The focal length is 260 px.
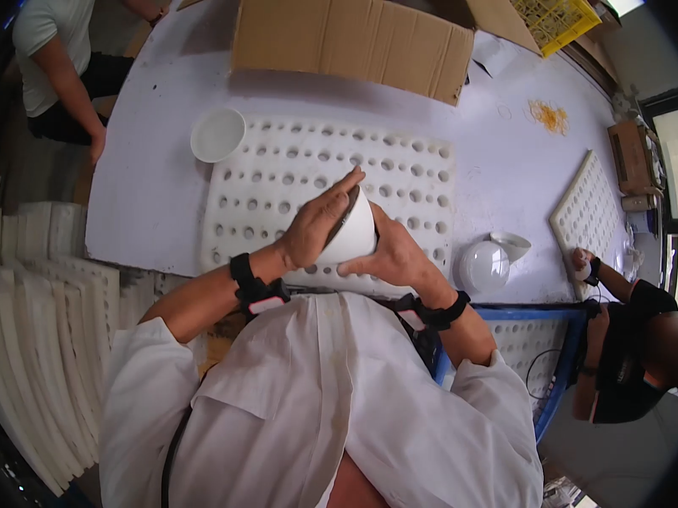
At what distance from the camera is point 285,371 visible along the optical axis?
0.758ft

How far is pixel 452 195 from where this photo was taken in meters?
0.56

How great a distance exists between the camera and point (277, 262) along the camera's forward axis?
0.952ft

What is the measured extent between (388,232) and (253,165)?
356 millimetres

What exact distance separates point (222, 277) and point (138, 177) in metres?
0.50

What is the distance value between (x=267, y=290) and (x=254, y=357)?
104mm

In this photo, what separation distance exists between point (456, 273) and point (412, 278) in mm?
345

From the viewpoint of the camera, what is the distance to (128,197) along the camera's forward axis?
509 millimetres

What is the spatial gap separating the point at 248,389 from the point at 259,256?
0.15 meters

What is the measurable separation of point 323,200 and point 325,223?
0.109 ft

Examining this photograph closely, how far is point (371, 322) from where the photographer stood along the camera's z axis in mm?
339

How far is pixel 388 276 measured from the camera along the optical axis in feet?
1.04

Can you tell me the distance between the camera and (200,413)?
0.16 metres

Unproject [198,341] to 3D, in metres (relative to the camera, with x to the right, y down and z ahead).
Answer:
(-0.693, 0.435, 1.103)

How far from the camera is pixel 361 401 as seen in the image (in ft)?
0.65

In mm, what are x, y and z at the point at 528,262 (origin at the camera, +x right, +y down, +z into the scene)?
(560, 26, 620)

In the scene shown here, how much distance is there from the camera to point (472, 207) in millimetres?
600

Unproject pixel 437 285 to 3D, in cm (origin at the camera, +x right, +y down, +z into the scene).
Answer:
(12.6, 4.0, 31.6)
